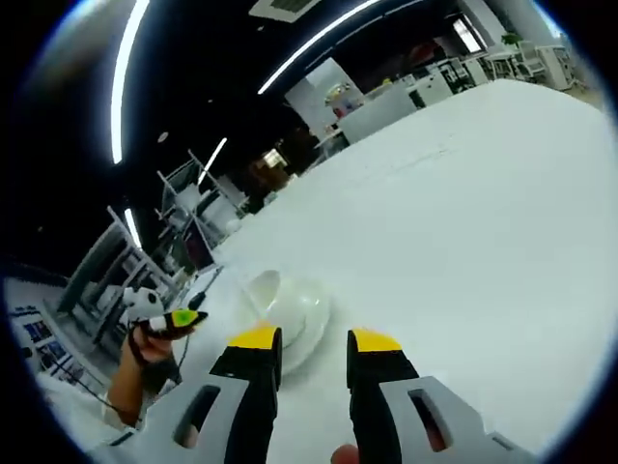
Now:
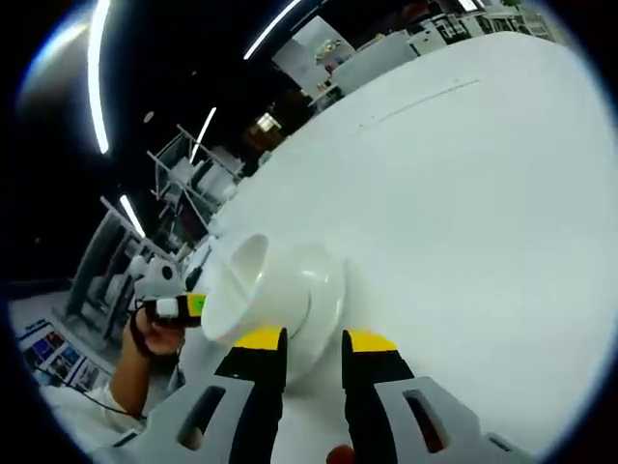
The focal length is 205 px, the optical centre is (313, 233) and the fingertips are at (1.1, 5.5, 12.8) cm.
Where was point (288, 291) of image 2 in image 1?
[286, 313]
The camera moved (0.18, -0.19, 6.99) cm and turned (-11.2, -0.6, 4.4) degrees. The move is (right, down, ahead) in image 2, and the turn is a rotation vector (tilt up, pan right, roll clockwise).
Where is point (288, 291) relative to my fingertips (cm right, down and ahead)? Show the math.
In image 1: (286, 313)
Lens distortion: too large to triangulate
Depth ≈ 13.8 cm
Right of the camera ≈ -1.8 cm
Down from the camera ≈ 4.0 cm
Offset = (right, down, depth) - fingertips = (-1.8, 4.0, 13.8) - (1.1, 5.5, 12.8) = (-2.9, -1.5, 1.0) cm
If I closed now, would that point be between the fingertips? maybe
